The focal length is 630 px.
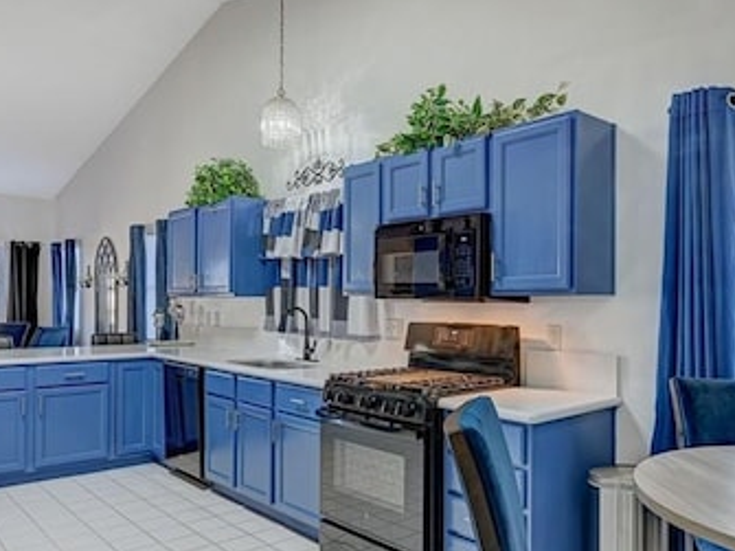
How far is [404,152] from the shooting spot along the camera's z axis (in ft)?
11.0

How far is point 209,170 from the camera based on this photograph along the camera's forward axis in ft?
17.3

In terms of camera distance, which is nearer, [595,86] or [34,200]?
[595,86]

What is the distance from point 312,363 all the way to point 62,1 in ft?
12.7

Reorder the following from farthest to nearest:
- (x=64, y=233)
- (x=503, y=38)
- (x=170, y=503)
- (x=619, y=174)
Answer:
(x=64, y=233)
(x=170, y=503)
(x=503, y=38)
(x=619, y=174)

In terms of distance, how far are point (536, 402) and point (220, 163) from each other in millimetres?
3695

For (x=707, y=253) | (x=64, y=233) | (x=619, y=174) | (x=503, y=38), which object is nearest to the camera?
(x=707, y=253)

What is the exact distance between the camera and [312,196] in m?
4.34

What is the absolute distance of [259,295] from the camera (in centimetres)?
492

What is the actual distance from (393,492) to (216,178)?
3281mm

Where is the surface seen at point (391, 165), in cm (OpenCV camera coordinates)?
(15, -58, 341)

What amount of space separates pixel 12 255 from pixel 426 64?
25.2ft

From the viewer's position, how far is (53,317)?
370 inches

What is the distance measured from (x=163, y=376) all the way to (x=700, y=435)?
4.06 meters

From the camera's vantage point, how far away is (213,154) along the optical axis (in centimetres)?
585

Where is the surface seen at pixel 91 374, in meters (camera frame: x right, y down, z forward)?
(-2.06, 0.76, 4.94)

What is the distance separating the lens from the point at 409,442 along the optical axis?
265cm

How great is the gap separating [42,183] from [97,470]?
214 inches

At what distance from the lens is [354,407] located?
2.94 metres

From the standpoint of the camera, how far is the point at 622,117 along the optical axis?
2783 millimetres

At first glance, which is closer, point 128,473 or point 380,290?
point 380,290

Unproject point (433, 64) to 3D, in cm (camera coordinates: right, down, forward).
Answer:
(41, -124, 374)
